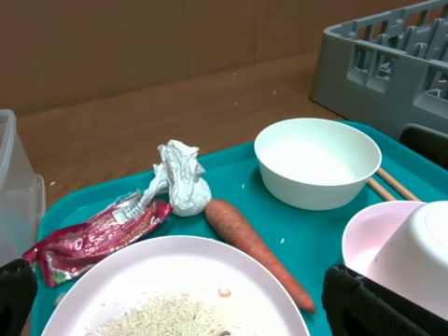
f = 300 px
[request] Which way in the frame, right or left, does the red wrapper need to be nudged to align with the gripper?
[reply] right
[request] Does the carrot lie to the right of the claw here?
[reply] yep
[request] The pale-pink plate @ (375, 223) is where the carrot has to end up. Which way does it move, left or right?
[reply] right
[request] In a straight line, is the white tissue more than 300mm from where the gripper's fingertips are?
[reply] nope
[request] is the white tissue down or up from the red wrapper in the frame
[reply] up
